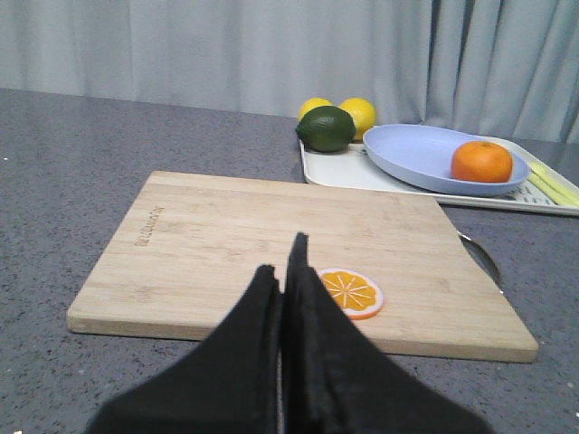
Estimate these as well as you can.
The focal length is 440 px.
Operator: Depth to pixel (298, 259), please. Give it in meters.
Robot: 0.12 m
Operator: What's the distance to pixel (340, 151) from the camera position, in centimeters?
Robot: 68 cm
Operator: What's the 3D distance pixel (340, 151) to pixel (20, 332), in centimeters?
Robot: 49 cm
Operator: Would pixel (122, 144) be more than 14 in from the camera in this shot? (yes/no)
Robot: yes
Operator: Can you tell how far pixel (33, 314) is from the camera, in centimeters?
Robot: 32 cm
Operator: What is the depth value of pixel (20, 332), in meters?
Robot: 0.30 m
